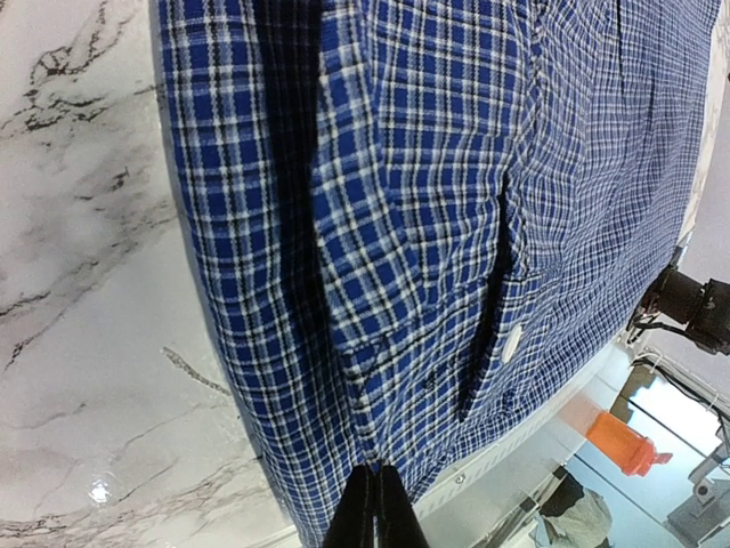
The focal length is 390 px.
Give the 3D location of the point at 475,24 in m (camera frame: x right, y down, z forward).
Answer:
(0.026, -0.064, 0.080)

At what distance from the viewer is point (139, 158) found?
2.64 inches

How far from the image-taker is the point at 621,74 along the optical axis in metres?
0.153

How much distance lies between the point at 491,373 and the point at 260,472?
99 millimetres

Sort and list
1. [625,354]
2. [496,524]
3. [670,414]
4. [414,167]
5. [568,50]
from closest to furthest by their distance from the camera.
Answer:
[414,167] → [568,50] → [625,354] → [496,524] → [670,414]

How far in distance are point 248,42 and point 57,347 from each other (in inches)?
3.20

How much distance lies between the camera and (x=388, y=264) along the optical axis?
87 millimetres

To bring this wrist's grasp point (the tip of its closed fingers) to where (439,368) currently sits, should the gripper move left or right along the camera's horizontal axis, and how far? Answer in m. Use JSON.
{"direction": "right", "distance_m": 0.022}

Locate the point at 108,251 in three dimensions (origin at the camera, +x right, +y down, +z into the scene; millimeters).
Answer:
(-58, -7, 71)

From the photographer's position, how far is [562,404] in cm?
37.0

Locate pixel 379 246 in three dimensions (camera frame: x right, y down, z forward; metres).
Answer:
(0.002, -0.008, 0.085)

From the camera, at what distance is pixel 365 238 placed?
82 millimetres

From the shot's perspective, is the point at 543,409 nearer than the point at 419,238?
No

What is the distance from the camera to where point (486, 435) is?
0.680 feet

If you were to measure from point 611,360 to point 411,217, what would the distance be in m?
0.501

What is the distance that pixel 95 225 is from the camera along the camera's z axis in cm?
6.7

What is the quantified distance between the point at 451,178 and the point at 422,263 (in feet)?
0.078

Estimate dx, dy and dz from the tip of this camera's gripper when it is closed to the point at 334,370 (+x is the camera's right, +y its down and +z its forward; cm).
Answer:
(-1.1, -2.8, 1.3)

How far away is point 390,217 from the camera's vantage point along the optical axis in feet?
0.281

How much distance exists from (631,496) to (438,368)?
352.3 centimetres

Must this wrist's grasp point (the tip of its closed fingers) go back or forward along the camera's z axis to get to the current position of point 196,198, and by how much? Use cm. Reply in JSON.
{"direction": "back", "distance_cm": 2.4}

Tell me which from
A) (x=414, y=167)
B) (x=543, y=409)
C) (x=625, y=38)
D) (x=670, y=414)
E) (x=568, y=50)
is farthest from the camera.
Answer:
(x=670, y=414)

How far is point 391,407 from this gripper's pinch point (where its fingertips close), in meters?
0.022

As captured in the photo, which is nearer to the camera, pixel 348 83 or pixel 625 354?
pixel 348 83

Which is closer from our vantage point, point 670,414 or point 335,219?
point 335,219

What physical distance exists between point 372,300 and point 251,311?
0.027m

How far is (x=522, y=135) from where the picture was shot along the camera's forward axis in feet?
0.352
